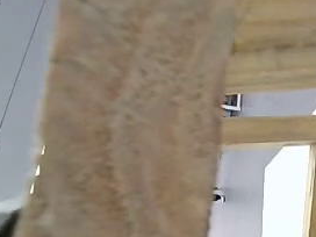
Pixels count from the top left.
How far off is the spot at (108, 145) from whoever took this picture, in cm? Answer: Roughly 6.6 cm.
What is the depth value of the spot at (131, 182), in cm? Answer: Roughly 6.4 cm.
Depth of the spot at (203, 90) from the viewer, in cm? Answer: Roughly 6.8 cm.
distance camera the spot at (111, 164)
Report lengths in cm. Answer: Roughly 6.5 cm.
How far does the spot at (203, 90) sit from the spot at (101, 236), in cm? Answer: Roughly 3.3 cm.
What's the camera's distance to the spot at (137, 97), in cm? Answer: Roughly 6.8 cm.
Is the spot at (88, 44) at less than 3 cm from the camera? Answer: No.
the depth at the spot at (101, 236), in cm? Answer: Roughly 6.2 cm.
